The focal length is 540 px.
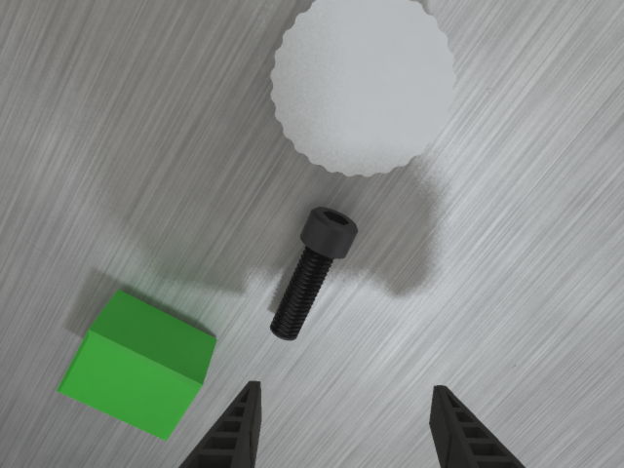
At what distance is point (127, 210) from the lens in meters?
0.202

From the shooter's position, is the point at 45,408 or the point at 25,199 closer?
the point at 25,199

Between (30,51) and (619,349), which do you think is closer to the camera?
(30,51)

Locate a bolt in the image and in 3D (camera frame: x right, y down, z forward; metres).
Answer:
(313, 267), at (0.001, 0.012, 0.195)

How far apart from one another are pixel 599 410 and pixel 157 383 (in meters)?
0.187

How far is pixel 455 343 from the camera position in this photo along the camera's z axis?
222mm

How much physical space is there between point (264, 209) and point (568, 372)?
146 mm

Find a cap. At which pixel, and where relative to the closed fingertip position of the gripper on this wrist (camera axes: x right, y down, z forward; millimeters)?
(363,84), offset (5, -97, -5)

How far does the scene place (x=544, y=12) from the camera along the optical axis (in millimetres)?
175

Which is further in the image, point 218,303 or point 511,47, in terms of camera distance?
point 218,303

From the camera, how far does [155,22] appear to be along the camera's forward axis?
0.583 ft

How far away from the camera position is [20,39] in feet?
0.590

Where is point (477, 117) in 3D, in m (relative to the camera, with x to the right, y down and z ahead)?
(0.058, -0.041, 0.188)

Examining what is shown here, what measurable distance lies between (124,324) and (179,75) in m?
0.092

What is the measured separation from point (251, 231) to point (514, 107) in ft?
0.343

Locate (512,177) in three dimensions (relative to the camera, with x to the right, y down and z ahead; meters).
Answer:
(0.073, -0.020, 0.196)

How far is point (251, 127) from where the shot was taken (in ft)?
0.623

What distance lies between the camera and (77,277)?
213 mm

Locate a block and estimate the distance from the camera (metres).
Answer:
(139,366), 0.189 metres

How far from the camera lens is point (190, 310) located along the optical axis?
0.218 meters
